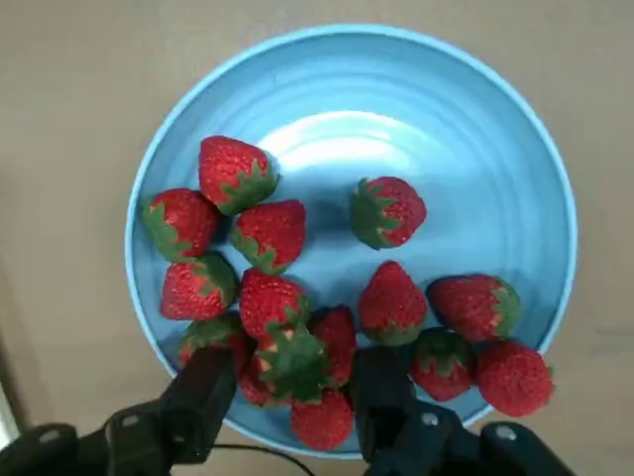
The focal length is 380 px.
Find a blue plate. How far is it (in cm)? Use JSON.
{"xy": [349, 103], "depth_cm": 17.2}
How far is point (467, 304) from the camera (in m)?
0.170
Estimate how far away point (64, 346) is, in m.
0.209
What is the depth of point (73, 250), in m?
0.196
